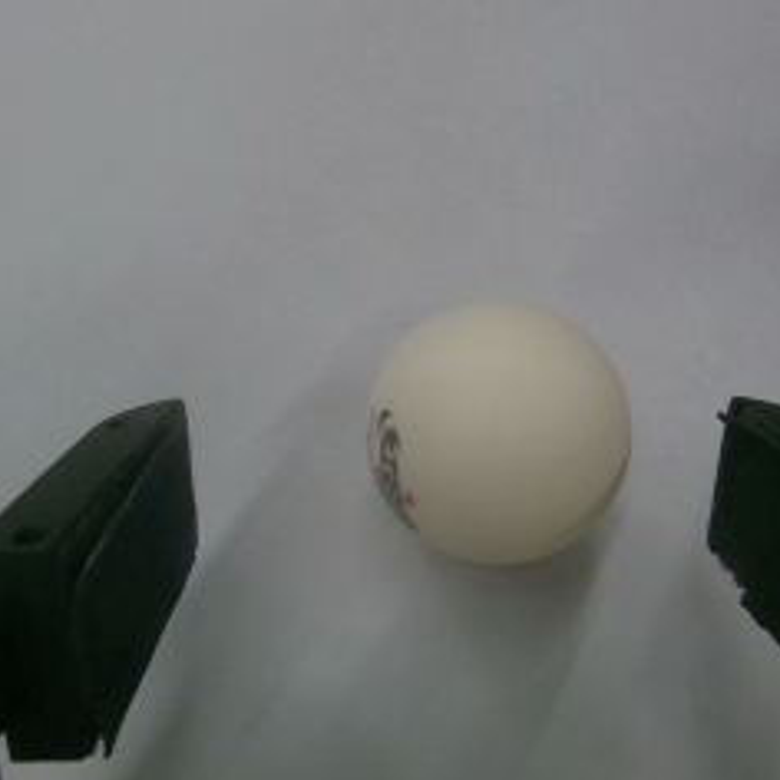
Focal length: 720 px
Q: will need to grip the ping-pong ball located at (500, 437), how wide is it
A: I'd say 3.7 centimeters.
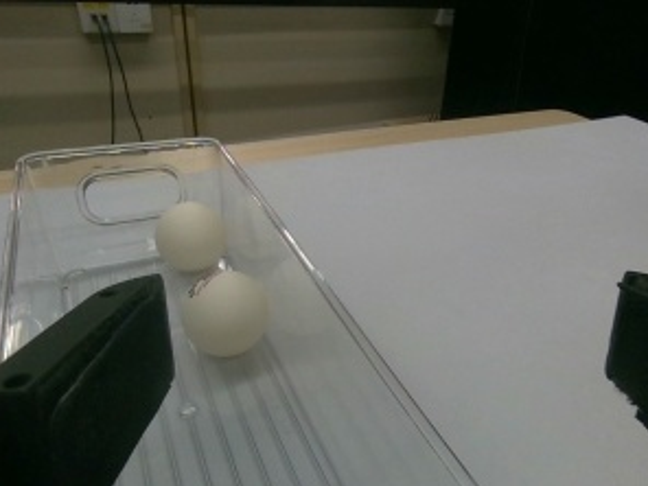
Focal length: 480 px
Q: will need to grip the white table tennis ball located at (189, 230), how wide is it
A: I'd say 3.8 centimeters.
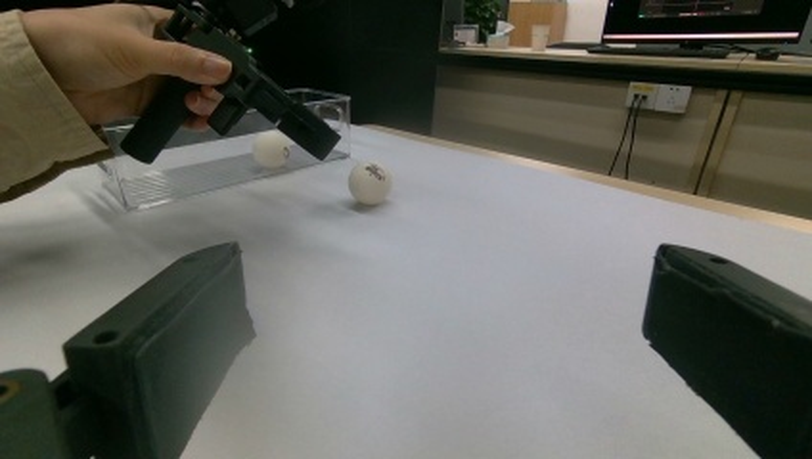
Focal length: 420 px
Q: will need to grip the white ball located at (370, 176), how wide is it
A: I'd say 3.7 centimeters.
